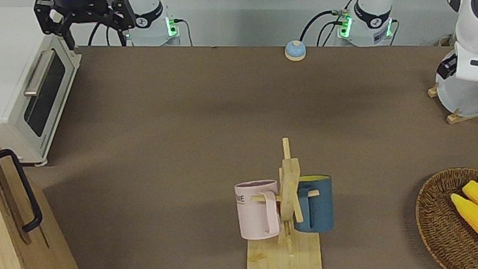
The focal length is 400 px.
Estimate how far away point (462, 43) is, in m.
0.725
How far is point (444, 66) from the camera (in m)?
0.843
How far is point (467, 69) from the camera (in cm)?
74.1
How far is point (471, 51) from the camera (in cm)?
73.0
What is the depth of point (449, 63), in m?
0.841
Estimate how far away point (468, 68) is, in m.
0.740
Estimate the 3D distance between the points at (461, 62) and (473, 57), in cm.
2.2
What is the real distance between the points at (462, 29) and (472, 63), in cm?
8.9
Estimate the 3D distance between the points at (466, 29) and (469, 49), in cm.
7.5
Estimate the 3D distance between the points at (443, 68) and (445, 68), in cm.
0.7
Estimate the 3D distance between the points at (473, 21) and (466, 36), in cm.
5.6
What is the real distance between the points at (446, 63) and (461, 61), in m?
0.101
